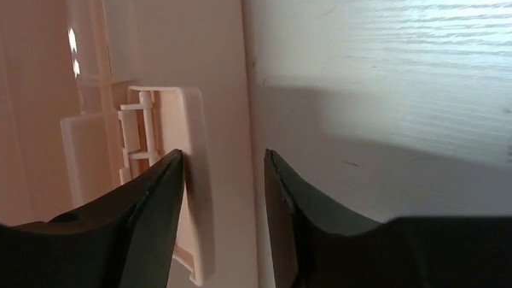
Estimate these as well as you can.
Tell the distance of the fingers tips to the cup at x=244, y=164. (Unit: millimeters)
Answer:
not found
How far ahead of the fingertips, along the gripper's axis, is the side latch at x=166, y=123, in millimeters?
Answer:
15 millimeters
